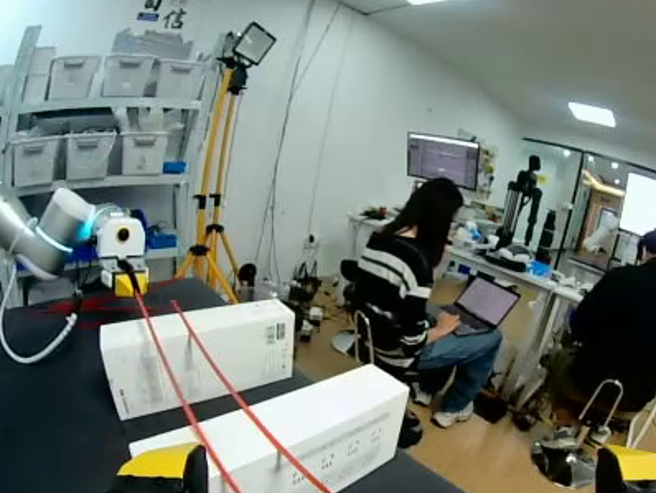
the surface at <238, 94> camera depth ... 2005 millimetres
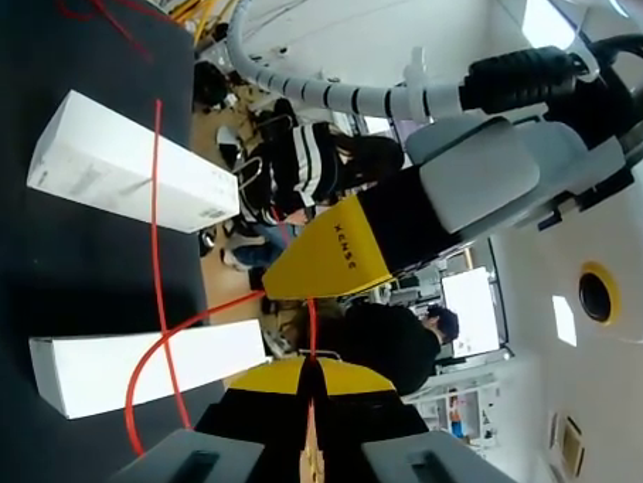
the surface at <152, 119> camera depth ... 413 millimetres
